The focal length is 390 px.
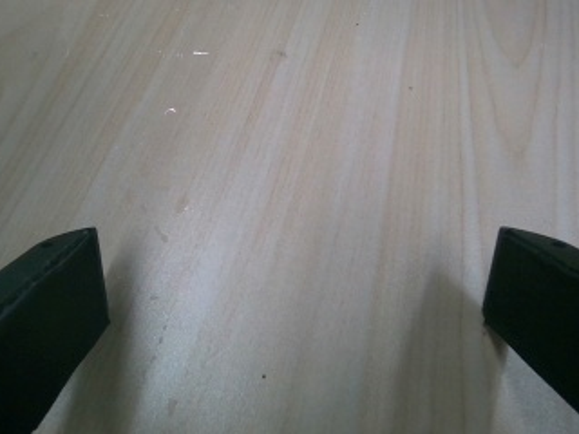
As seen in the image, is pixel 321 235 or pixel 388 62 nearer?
pixel 321 235

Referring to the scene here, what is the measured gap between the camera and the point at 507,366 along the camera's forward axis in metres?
0.10

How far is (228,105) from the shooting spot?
0.409 feet

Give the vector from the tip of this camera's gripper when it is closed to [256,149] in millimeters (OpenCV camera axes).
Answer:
(-10, -28, 4)

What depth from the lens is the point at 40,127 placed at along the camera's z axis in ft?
0.38

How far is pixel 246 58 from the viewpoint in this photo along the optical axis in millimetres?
135

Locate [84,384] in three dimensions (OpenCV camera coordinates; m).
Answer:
(-0.047, 0.038, 0.085)

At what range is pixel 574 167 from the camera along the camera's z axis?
0.408ft

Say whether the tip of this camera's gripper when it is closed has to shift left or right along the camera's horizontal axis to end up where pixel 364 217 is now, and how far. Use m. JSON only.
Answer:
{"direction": "right", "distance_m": 0.021}

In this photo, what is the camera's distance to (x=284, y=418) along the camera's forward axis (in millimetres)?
86

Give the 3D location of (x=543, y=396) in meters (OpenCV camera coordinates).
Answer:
(0.057, 0.041, 0.093)

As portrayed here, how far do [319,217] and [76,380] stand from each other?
7.2cm

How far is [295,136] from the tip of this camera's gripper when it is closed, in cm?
3.3

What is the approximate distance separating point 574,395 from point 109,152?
120 mm

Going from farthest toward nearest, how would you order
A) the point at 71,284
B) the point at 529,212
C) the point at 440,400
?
the point at 529,212, the point at 440,400, the point at 71,284

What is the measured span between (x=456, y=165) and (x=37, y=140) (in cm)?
12.7

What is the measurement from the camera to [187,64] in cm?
13.2

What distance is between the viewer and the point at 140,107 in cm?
12.2

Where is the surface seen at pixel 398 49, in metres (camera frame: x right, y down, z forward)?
(0.038, -0.059, 0.142)

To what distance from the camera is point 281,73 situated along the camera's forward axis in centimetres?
13.3

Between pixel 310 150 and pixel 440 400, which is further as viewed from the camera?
pixel 310 150

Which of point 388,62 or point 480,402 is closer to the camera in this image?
point 480,402

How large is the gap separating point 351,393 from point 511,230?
0.158ft

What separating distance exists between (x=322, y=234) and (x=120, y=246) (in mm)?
54

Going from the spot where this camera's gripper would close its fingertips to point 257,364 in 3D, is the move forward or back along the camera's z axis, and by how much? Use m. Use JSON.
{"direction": "back", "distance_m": 0.023}

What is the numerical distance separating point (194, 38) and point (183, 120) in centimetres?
3.7

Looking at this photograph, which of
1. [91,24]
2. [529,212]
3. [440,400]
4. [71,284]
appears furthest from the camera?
[91,24]
